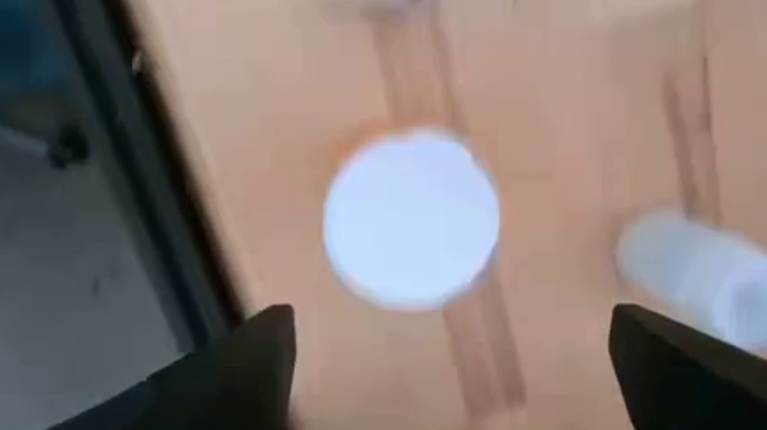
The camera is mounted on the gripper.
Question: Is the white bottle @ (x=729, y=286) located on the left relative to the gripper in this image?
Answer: No.

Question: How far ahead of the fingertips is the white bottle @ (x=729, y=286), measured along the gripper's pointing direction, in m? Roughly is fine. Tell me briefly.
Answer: The axial distance from the jaws to the white bottle @ (x=729, y=286) is 0.06 metres.

